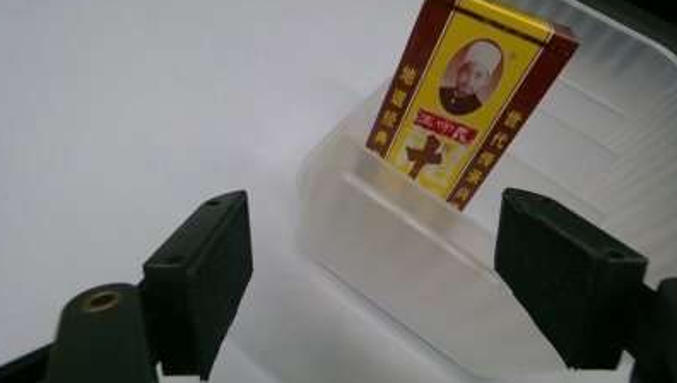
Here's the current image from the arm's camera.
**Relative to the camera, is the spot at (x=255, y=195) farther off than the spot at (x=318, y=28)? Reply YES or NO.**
NO

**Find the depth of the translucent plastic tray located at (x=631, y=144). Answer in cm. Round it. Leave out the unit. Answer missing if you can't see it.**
23

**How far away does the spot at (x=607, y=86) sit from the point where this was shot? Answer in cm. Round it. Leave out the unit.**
26

